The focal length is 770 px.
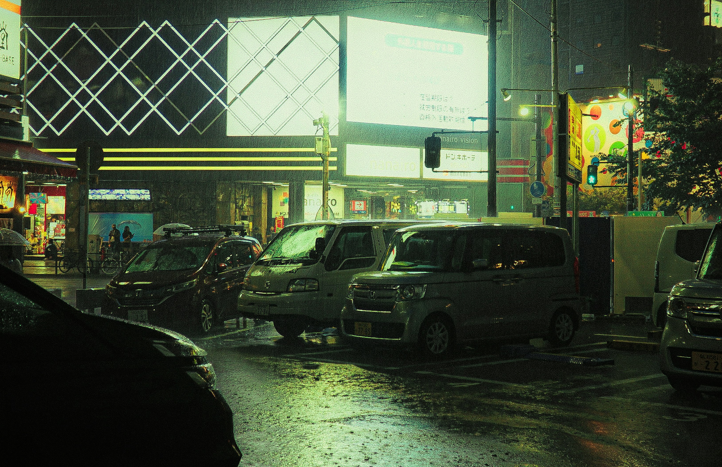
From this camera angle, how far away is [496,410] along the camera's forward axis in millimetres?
7844

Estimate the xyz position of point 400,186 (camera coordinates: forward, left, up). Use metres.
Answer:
(42.58, -2.22, 2.59)

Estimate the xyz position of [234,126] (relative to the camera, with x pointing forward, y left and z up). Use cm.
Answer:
(3840, 631, 534)

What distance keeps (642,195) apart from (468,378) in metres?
38.2

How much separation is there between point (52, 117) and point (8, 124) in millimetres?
19719

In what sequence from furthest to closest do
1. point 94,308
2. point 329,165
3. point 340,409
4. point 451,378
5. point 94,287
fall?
point 329,165
point 94,287
point 94,308
point 451,378
point 340,409

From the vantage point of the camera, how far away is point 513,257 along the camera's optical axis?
12.2 metres

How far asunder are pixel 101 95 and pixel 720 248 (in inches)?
1406

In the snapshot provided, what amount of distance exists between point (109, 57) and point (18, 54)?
1937cm

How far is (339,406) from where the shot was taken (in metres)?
8.05

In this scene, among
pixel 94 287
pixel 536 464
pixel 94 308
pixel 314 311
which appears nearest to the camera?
pixel 536 464

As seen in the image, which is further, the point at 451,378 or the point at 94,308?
the point at 94,308

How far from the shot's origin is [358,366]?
10816mm

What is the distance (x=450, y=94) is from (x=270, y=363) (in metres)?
30.3

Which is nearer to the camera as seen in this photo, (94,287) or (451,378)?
(451,378)

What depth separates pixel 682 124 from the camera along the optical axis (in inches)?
1030

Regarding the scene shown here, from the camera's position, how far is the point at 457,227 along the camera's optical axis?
470 inches

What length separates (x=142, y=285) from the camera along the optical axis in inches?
554

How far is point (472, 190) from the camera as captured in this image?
59052mm

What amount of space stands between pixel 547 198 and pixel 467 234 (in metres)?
50.2

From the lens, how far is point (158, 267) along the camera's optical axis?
49.2 feet

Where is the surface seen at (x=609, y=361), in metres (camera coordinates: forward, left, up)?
(10.74, -3.50, -1.79)

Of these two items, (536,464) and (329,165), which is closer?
(536,464)
